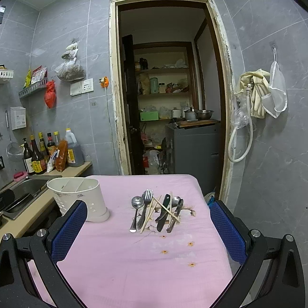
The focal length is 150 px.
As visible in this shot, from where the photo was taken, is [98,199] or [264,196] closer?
[98,199]

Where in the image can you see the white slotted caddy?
(80, 198)

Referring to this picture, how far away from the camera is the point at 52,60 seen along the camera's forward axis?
2.321 feet

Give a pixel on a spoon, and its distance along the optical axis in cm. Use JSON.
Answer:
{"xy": [136, 209], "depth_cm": 46.1}

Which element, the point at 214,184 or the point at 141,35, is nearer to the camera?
the point at 214,184

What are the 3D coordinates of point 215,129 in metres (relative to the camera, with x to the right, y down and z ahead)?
(0.568, -0.225, 1.239)

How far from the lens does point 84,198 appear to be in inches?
14.05

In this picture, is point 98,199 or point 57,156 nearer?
point 98,199

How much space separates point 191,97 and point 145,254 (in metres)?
2.05

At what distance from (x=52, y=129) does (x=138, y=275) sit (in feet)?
3.45

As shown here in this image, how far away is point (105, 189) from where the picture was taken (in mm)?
569

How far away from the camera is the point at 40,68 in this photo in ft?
2.27

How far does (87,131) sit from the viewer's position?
0.87 meters

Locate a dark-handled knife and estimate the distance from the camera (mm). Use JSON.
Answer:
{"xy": [163, 212], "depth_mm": 434}

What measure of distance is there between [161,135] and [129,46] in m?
1.34

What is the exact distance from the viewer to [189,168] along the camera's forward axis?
1323mm

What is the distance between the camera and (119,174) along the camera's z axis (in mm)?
957

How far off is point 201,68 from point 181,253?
2044 millimetres

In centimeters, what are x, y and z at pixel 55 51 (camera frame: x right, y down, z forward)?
(-71.4, -77.6, 68.7)

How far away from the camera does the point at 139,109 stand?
83.52 inches
